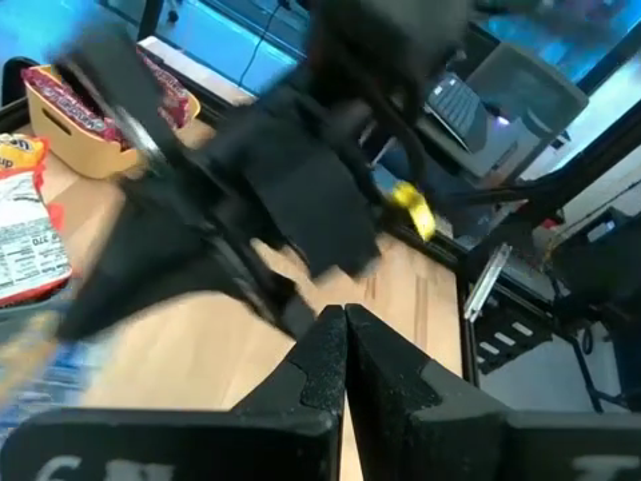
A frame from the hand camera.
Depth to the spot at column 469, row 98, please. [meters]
1.420 m
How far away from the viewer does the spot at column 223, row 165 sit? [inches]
7.8 in
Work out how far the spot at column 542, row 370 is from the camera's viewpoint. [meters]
2.451 m
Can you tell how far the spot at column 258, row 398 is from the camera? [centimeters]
6.1 cm
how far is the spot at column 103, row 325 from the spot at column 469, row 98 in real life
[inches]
56.8 in
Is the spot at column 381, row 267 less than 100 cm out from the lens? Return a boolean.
true
